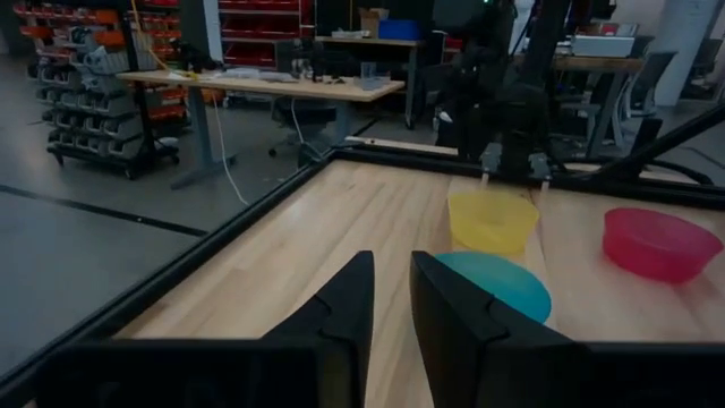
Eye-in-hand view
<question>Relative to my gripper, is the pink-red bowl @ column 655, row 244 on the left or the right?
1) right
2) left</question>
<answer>1</answer>
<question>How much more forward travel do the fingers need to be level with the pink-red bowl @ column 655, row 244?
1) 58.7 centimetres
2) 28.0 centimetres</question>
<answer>2</answer>
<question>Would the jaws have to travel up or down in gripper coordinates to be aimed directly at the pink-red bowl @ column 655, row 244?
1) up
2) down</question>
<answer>2</answer>
